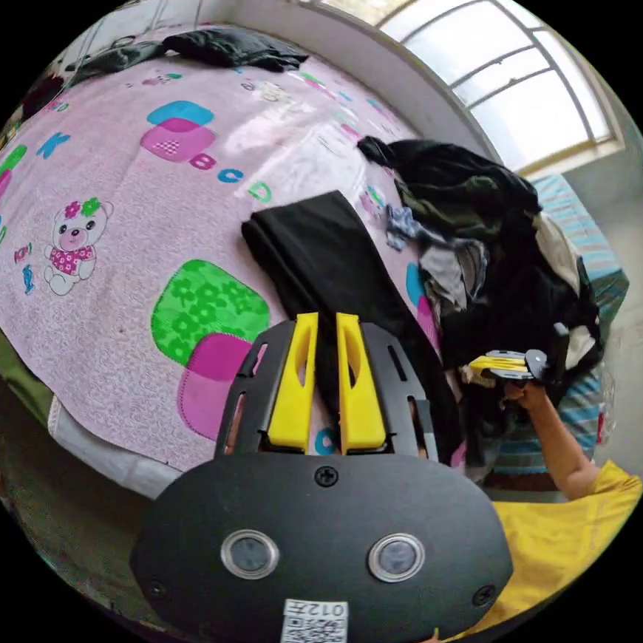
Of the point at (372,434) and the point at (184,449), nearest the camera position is the point at (372,434).
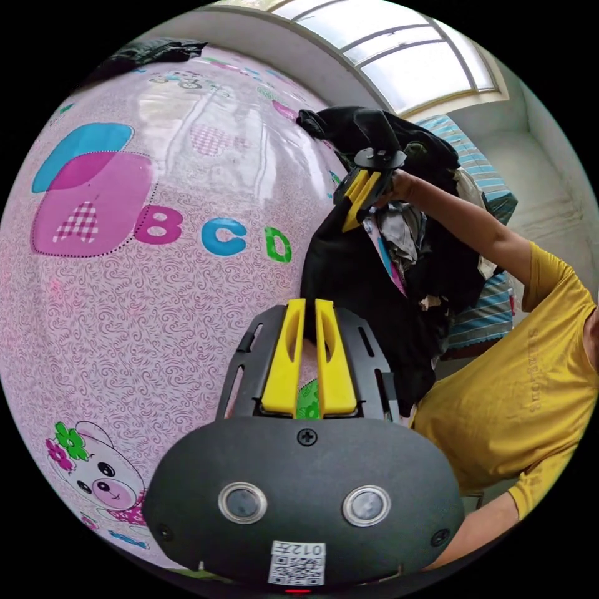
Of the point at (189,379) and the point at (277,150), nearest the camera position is the point at (189,379).
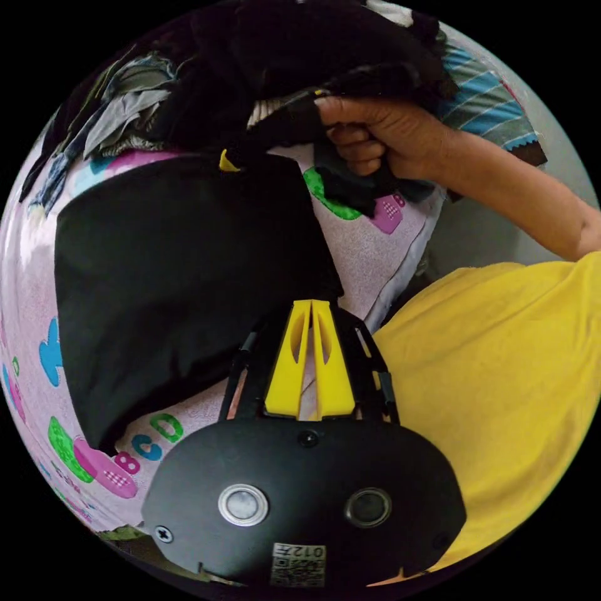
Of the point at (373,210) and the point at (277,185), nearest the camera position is the point at (277,185).
